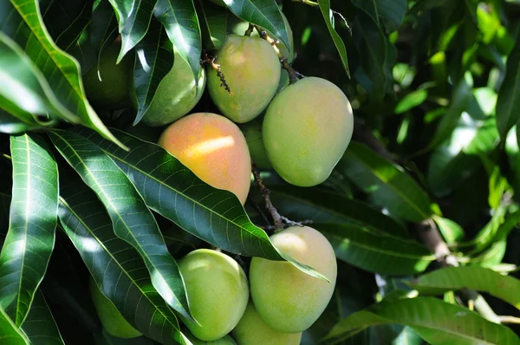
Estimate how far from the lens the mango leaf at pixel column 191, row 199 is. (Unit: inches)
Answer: Looks like 34.0 in.
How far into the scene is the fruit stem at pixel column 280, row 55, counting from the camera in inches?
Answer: Roughly 39.5 in.
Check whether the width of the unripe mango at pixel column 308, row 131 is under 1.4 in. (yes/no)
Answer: no
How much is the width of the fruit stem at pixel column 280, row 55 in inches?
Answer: The fruit stem at pixel column 280, row 55: about 0.2 in.
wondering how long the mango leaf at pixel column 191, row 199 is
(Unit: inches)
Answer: close to 9.8 in
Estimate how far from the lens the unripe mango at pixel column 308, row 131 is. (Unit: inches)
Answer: 36.8 in from the camera.
